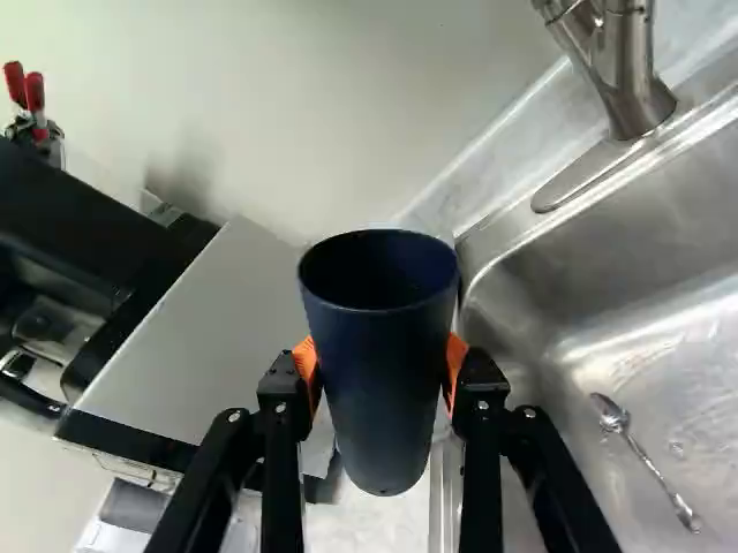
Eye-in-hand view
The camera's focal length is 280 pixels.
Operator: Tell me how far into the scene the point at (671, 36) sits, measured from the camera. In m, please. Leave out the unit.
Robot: 0.280
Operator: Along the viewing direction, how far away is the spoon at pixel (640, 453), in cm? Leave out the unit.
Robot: 30.9
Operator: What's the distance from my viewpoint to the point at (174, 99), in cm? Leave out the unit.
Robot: 43.0
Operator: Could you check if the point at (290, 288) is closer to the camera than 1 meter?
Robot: Yes
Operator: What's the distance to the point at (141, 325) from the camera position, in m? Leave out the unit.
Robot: 0.327
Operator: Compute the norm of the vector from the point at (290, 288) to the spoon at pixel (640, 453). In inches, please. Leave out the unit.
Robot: 20.6
